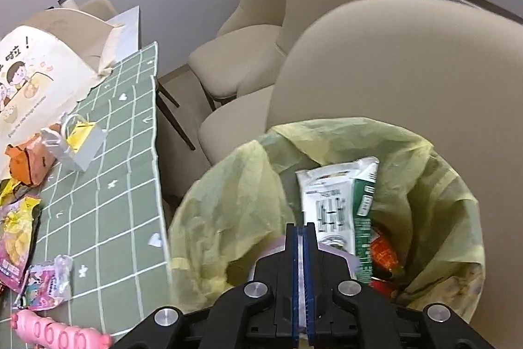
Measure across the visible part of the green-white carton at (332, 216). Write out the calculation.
True size ≈ 5.6 cm
Opposite edges: (303, 215), (370, 219)
Apparent size = √((370 - 303)² + (219 - 215)²) = 67 px
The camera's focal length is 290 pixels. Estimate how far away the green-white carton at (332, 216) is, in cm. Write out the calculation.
Distance from the camera = focal length × true size / apparent size = 290 × 5.6 / 67 = 24.2 cm
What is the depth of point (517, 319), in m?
0.194
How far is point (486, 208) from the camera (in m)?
0.191
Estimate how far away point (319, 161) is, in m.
0.260
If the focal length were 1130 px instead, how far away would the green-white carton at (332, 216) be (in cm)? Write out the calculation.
Distance from the camera = focal length × true size / apparent size = 1130 × 5.6 / 67 = 94.4 cm
